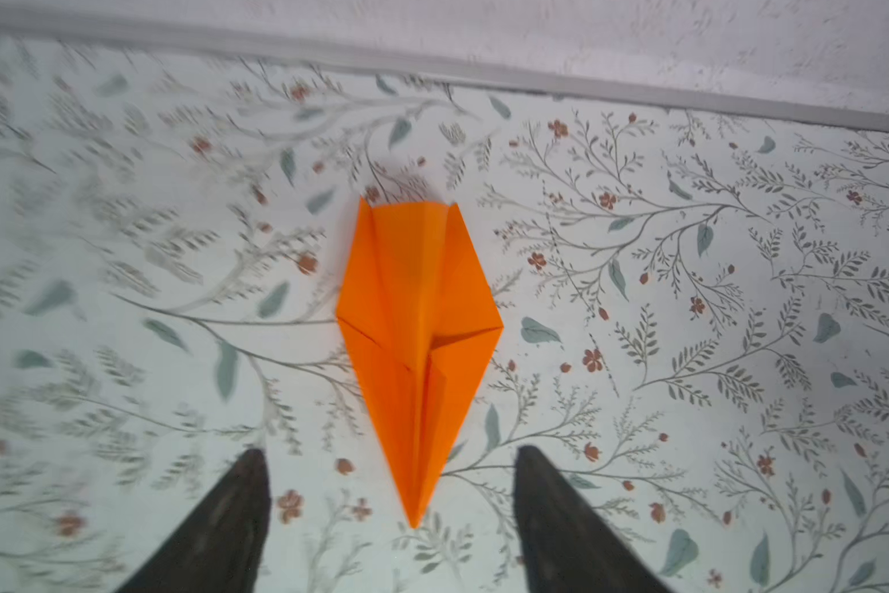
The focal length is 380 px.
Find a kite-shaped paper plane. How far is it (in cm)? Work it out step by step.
Position in the image: (417, 315)
Edge pixels: (356, 375), (502, 324)
Apparent size = sqrt((502 - 356)^2 + (375 - 324)^2) = 155 px
Actual size ≈ 11.0 cm
Depth = focal length * actual size / apparent size = 380 * 11.0 / 155 = 27.0 cm
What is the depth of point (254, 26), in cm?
36.3
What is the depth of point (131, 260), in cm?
28.0
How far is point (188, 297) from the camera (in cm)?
27.6
